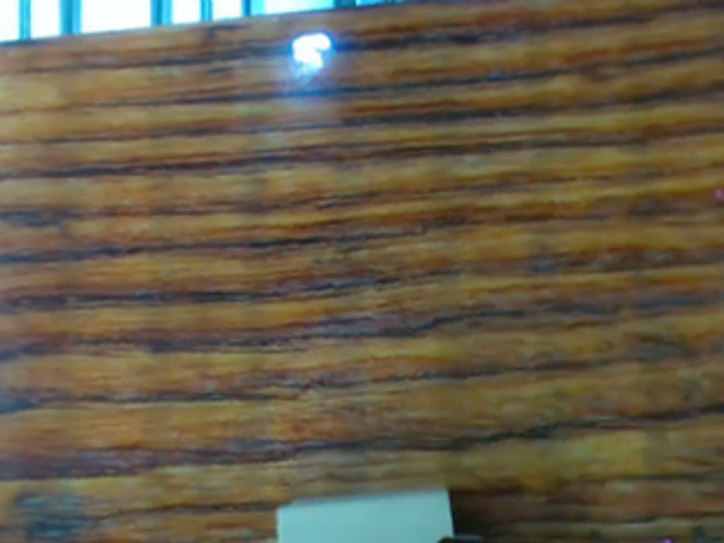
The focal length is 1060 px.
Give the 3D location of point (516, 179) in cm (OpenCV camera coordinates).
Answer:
(6.4, -3.8, 43.9)

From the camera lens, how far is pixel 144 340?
43.9cm

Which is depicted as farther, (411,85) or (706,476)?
(411,85)

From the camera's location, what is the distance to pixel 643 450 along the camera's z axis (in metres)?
0.423

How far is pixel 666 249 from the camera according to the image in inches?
17.02

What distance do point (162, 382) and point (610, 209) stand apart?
0.198m

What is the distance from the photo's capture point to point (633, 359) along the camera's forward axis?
0.427 m

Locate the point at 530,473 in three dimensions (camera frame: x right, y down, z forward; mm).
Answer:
(67, 81, 424)

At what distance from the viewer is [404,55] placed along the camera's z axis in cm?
44.9

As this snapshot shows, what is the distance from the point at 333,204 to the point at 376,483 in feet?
0.380

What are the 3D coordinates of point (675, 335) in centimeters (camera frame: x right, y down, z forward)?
(12.6, 2.6, 42.8)

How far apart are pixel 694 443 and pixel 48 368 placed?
264 mm

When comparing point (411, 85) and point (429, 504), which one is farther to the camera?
point (411, 85)

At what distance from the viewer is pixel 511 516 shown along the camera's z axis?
1.384 feet

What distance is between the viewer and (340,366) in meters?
0.433

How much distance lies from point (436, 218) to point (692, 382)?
0.397ft

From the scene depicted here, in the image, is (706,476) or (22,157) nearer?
(706,476)

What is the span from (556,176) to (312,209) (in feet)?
0.335

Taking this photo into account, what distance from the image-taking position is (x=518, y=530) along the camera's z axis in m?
0.421

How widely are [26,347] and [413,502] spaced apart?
0.180 meters

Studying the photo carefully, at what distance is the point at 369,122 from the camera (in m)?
0.446

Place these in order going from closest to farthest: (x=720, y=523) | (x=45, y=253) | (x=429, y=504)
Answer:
(x=429, y=504)
(x=720, y=523)
(x=45, y=253)

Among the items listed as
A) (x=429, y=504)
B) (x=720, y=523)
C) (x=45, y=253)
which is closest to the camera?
(x=429, y=504)
